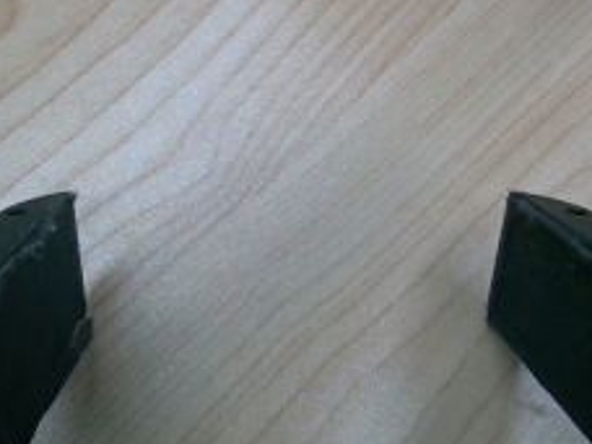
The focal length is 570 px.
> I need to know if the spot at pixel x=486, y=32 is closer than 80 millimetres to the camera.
no
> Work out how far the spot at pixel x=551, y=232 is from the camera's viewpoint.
79 millimetres
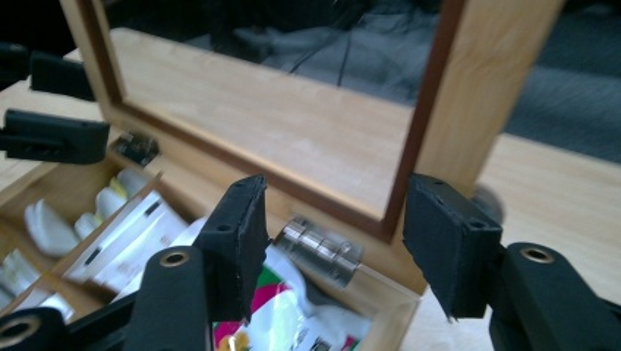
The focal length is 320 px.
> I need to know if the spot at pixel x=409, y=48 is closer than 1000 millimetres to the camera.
no
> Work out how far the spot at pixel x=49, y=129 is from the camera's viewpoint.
150 millimetres
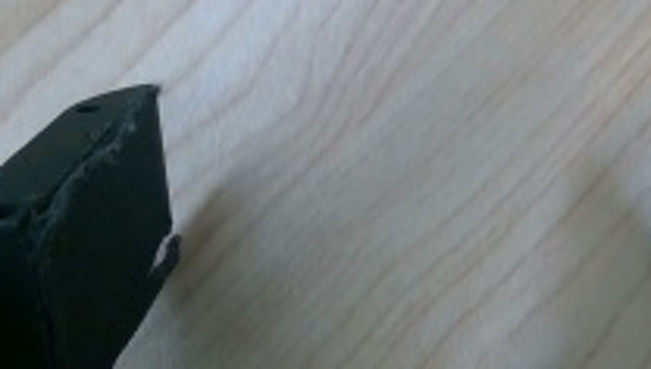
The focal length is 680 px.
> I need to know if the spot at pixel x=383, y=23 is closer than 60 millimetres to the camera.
no
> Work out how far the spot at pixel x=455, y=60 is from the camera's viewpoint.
114 millimetres
